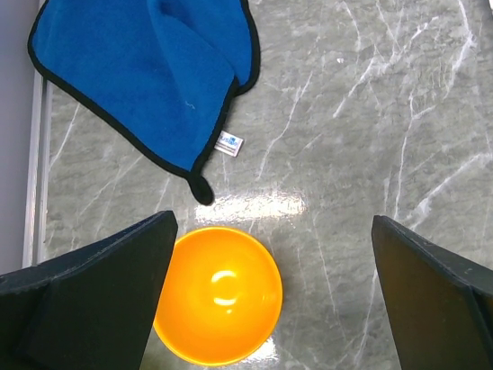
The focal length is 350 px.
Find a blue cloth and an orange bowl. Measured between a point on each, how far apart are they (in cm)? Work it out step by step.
Blue cloth: at (148, 41), depth ≈ 39.0 cm
Orange bowl: at (220, 298), depth ≈ 33.0 cm
Difference in the image plane ≈ 28.1 cm
Depth difference = 39.0 - 33.0 = 6.0 cm
Distance = √(difference in the image plane² + depth difference²) = √(28.1² + 6.0²) = 28.7 cm
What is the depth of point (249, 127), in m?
0.376
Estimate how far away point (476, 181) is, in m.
0.358
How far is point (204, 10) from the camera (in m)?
0.383
